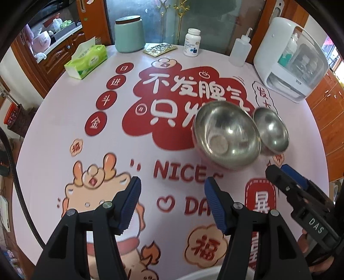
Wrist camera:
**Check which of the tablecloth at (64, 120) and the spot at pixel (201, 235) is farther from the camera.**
The tablecloth at (64, 120).

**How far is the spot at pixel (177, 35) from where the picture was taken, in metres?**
0.393 metres.

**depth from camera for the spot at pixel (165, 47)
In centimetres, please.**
38.1 centimetres.

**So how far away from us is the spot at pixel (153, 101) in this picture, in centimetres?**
28.3 centimetres.

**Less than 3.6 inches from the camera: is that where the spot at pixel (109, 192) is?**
No.

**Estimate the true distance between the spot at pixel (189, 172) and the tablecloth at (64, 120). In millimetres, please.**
326 millimetres.

